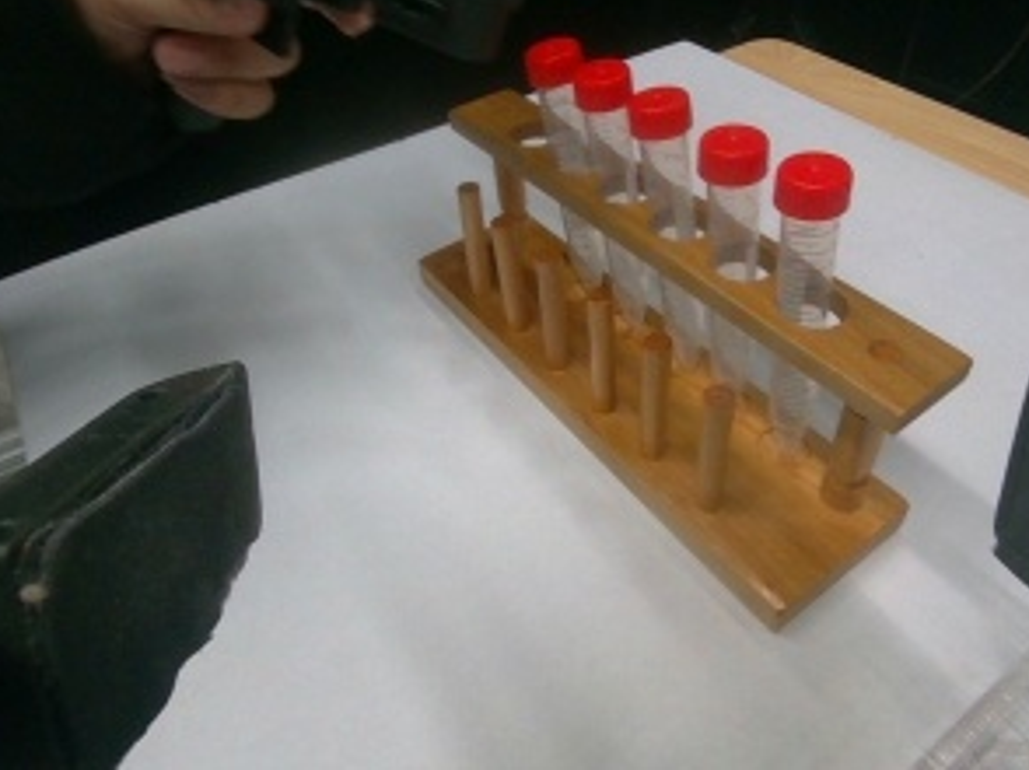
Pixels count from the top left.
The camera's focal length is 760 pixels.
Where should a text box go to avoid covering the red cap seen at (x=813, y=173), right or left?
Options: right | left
left
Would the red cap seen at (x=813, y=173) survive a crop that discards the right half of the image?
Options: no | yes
no
